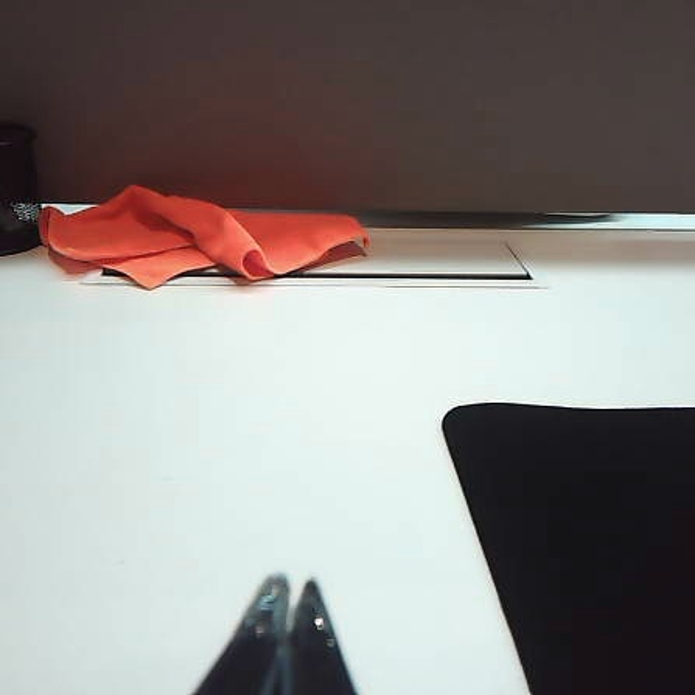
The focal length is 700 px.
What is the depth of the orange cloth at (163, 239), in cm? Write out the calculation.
Actual size: about 26.5 cm
Endpoints: (40, 222), (332, 264)
Apparent size = sqrt((332 - 40)^2 + (264 - 222)^2) = 295 px
Depth = focal length * actual size / apparent size = 700 * 26.5 / 295 = 62.9 cm
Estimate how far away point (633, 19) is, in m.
0.634
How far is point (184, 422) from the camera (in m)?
0.411
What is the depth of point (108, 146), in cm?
66.7
